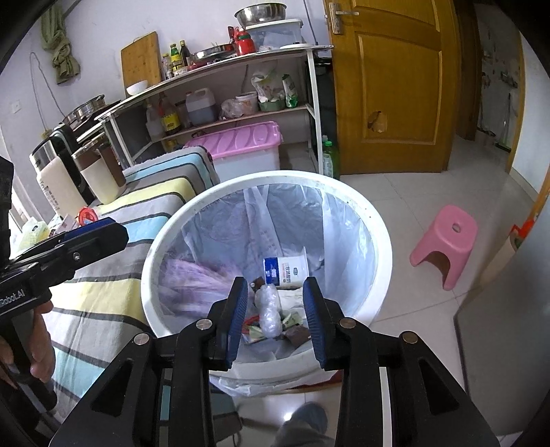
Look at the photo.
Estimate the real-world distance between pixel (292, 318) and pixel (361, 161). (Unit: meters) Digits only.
1.079
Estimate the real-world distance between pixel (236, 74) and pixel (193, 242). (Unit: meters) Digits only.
1.228
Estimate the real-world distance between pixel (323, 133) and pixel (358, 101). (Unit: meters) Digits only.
0.281
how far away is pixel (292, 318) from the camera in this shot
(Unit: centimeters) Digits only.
25.3
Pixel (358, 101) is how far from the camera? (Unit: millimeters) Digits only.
850
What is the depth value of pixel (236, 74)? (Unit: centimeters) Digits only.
101.0
